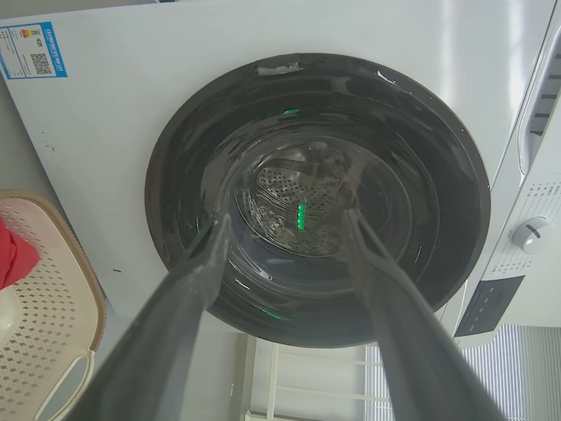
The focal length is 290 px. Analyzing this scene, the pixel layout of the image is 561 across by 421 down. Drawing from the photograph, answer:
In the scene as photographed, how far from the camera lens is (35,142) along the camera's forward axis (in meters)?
0.487

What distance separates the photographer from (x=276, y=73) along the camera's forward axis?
32.8cm

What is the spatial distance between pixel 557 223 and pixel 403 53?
38.2 centimetres

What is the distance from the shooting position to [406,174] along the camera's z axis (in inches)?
14.97

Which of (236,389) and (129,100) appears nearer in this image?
(129,100)

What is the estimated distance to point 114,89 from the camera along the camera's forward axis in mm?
412

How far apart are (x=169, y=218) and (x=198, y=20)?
0.926 ft

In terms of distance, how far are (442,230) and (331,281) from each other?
21.8cm

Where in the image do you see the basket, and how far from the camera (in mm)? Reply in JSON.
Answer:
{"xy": [55, 303], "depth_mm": 478}

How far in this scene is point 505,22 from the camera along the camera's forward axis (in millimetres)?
290

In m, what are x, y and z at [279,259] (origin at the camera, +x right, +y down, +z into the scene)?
(-0.001, 0.094, 0.560)

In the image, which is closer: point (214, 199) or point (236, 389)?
point (214, 199)

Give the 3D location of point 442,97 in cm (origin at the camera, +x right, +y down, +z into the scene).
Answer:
(19.8, -13.8, 33.6)

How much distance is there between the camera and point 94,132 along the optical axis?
0.453 m

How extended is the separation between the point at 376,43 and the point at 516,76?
175 millimetres

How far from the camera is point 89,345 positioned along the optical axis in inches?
19.02

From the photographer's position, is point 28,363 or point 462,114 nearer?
point 462,114

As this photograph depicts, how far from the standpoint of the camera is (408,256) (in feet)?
1.440
